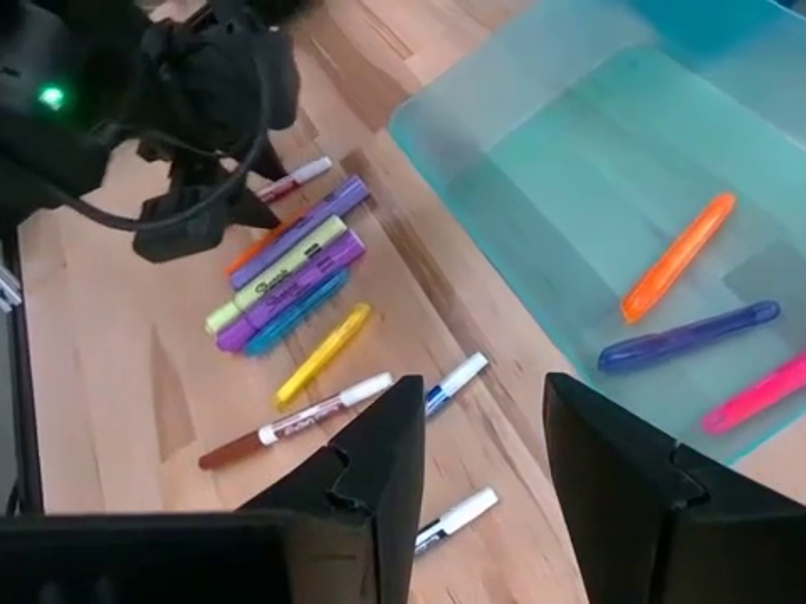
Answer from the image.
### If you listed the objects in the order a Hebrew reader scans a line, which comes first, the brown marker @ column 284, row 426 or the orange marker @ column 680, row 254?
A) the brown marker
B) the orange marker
B

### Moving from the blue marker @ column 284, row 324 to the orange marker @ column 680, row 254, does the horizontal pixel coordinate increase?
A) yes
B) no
A

